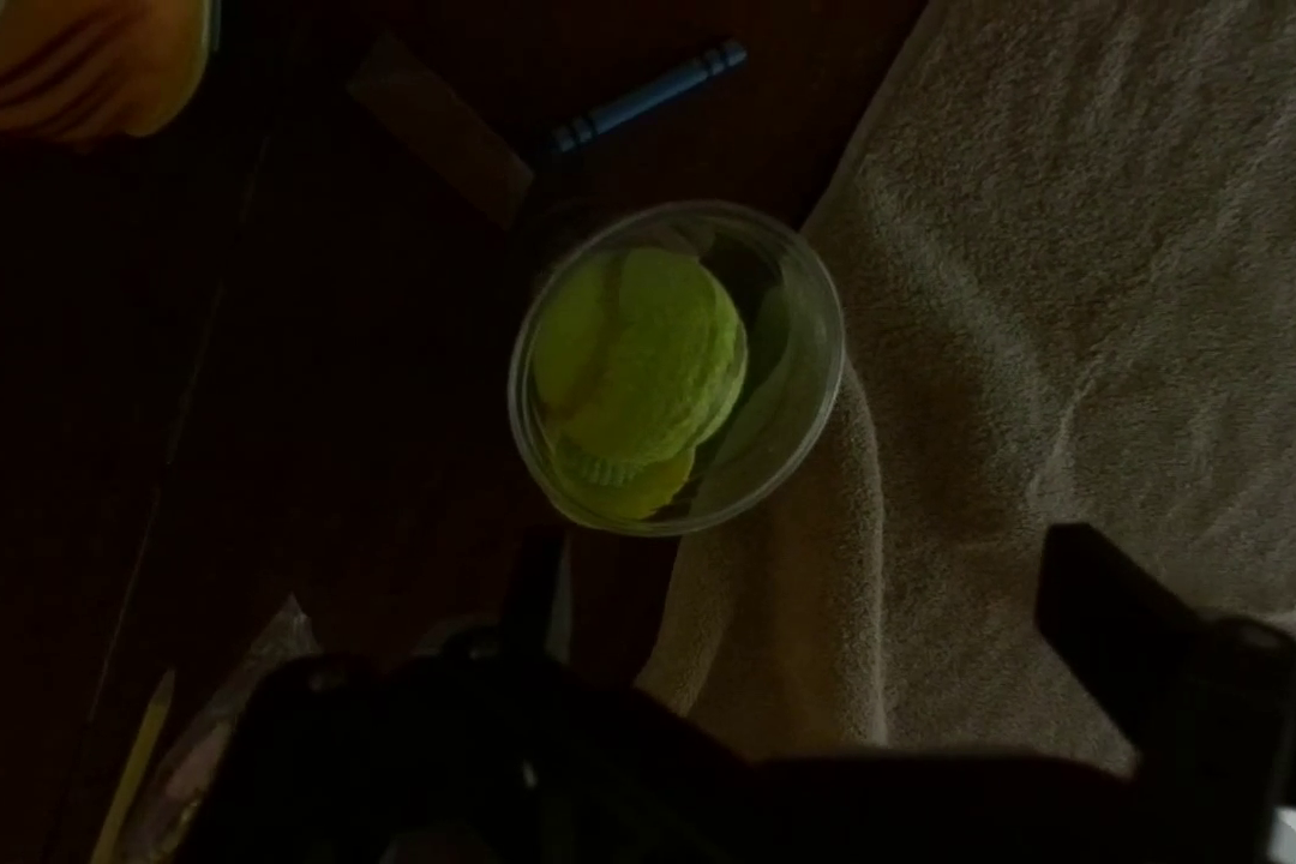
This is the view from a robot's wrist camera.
From the camera's spot, on which side of the orange toy at pixel [54, 70] should I tell someone to look for the yellow-green tennis ball at pixel [641, 331], left or right? right
If someone named the wrong side of the orange toy at pixel [54, 70] for the yellow-green tennis ball at pixel [641, 331] from the camera's view, which side would a correction say: left or right? right
At a constant speed, which of the blue crayon at pixel [720, 58] or the orange toy at pixel [54, 70] would the camera reach later if heading straight for it? the blue crayon
